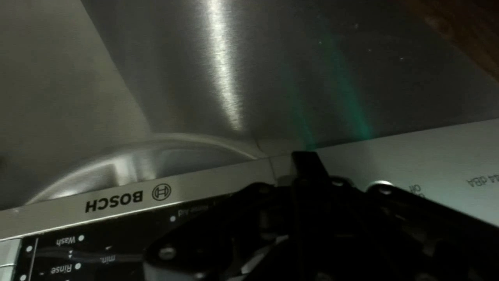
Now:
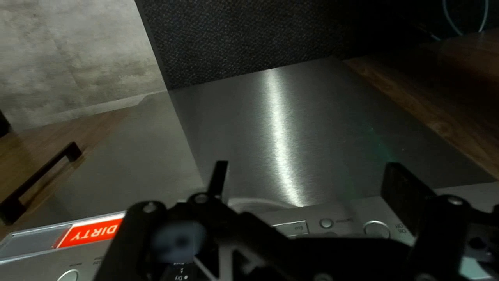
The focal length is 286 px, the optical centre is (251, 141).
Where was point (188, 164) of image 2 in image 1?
[82, 72]
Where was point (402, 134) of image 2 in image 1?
[396, 35]
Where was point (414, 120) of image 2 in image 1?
[409, 15]
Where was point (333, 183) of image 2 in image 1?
[308, 111]
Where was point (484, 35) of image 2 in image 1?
out of view
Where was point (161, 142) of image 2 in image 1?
[37, 32]
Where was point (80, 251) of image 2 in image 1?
out of view
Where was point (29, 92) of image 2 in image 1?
out of view
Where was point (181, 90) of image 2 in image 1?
out of view
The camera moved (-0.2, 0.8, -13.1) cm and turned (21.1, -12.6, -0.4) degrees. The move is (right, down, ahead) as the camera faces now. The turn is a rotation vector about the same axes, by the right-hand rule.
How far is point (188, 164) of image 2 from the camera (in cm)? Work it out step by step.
Match in image 1: (82, 72)
Lens distortion: small
With the camera's turn undone = (82, 72) rotated by (-21.1, 12.6, 0.4) degrees = (161, 180)
Parallax in x = 161 - 188 = -27 px
Pixels from centre = 161 - 251 = -90 px
Depth = (focal length · move right - pixels from centre · move ahead) / parallax = (286 · (-0.2) - (-90) · (-13.1)) / (-27) = (-57.2 - 1179) / (-27) = -1236.2 / (-27) = 45.8 cm
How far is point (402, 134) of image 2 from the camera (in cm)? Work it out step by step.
Match in image 1: (396, 35)
Lens distortion: small
With the camera's turn undone = (396, 35) rotated by (-21.1, 12.6, 0.4) degrees = (473, 140)
Parallax in x = 473 - 402 = 71 px
Pixels from centre = 473 - 251 = 222 px
Depth = (focal length · move right - pixels from centre · move ahead) / parallax = (286 · (-0.2) - 222 · (-13.1)) / 71 = (-57.2 - (-2908.2)) / 71 = 2851 / 71 = 40.2 cm
